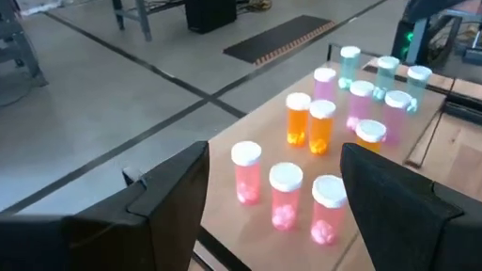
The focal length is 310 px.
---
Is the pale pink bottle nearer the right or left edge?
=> right
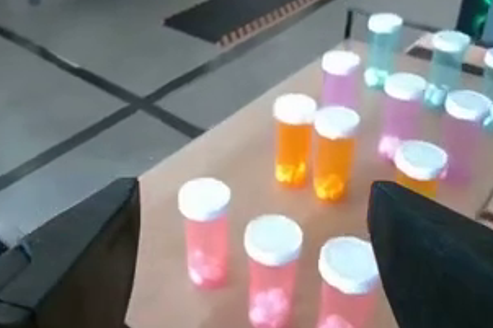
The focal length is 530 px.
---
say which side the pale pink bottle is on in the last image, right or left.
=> right
